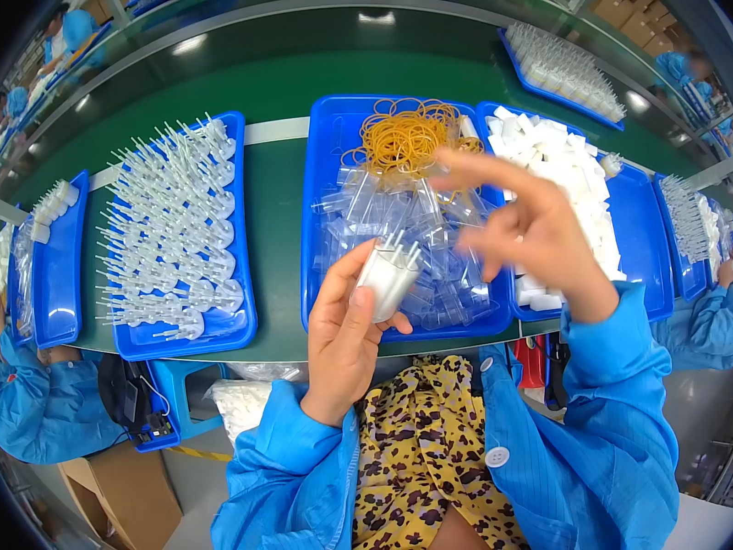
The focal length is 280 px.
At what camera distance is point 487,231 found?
198 millimetres

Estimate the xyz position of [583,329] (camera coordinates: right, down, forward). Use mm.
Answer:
(190, 48, 191)

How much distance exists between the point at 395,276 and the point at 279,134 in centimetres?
29.6

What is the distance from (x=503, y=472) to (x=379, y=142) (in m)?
0.375

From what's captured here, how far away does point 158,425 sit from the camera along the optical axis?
0.558 meters

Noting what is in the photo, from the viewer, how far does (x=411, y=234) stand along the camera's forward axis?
308mm

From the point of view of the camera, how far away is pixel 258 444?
0.250 metres

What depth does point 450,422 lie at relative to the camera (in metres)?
0.215

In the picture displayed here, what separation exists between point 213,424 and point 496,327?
97.0cm

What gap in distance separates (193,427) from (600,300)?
0.996 meters

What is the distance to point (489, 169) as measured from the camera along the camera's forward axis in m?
0.146

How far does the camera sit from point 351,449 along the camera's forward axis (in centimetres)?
20.3

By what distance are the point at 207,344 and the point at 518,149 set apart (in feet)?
1.620

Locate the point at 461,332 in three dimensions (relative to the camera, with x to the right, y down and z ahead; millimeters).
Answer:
(112, 69, 317)

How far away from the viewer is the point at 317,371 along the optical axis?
0.701 ft

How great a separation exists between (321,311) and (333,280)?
2.7 cm

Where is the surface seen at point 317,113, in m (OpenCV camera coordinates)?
(-0.070, -0.220, 0.337)

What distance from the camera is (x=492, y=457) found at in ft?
0.551
